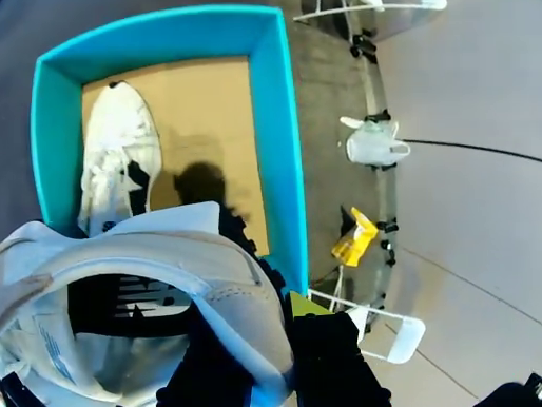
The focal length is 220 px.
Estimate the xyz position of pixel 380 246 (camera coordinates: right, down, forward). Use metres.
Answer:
(0.904, 0.349, 1.663)

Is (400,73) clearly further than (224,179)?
Yes

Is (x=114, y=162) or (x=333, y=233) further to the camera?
(x=333, y=233)

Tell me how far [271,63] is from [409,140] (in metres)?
1.304

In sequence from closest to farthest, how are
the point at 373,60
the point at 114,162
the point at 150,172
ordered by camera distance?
the point at 114,162
the point at 150,172
the point at 373,60

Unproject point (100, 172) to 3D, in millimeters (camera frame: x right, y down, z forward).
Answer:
(-195, -37, 198)

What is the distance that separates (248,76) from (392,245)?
1748 mm

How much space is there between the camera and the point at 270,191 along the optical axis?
0.329m

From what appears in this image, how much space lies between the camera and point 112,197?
0.674 ft

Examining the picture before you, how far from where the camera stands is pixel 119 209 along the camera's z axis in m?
0.210

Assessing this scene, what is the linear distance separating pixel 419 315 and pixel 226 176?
6.123 ft

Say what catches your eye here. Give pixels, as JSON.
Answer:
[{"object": "white shoe", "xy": [123, 305]}]

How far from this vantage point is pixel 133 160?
22.2cm

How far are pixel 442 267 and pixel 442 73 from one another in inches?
47.24

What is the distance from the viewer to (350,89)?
124.8 centimetres

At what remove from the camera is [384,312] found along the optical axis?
99.6cm

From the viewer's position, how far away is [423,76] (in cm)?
87.6

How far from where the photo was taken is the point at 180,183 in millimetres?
322
